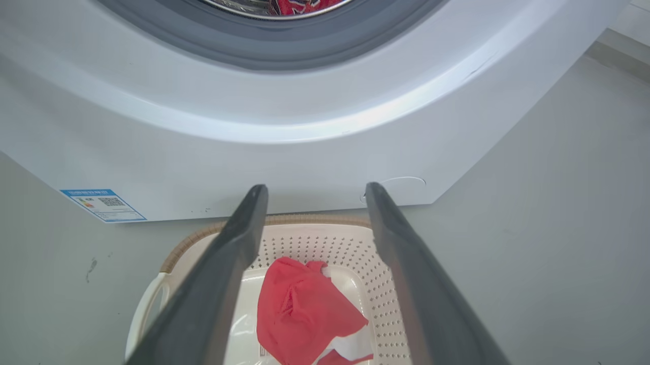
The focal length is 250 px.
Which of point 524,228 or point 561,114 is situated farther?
point 561,114

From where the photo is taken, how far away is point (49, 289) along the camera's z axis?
0.387 meters

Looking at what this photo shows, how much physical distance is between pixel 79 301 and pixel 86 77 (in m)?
0.377

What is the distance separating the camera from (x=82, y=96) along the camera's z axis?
8.53 inches

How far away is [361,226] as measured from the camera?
0.330 m

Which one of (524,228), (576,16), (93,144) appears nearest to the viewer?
(576,16)

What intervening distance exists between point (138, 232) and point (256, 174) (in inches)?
11.18

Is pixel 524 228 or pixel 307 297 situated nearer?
pixel 307 297

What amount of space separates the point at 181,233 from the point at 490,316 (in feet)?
1.847

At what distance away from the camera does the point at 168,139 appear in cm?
27.3

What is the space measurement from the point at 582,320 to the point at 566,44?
0.501 m

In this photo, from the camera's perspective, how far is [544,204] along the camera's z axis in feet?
1.835

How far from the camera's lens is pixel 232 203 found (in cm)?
40.6

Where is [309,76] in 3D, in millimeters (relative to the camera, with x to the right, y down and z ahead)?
(-14, -99, 248)

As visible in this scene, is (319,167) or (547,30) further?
(319,167)

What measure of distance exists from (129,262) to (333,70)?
0.459 metres

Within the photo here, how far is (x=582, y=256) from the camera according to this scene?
0.493m

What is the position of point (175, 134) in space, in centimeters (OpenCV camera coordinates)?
(-15.6, -4.5, 26.6)

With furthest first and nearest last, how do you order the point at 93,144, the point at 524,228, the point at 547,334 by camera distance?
1. the point at 524,228
2. the point at 547,334
3. the point at 93,144

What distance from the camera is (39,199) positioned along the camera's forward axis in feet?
1.504

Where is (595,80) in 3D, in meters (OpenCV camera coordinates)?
(1.039, -0.369, 0.899)

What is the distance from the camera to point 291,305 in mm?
319

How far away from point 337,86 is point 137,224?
0.445 m
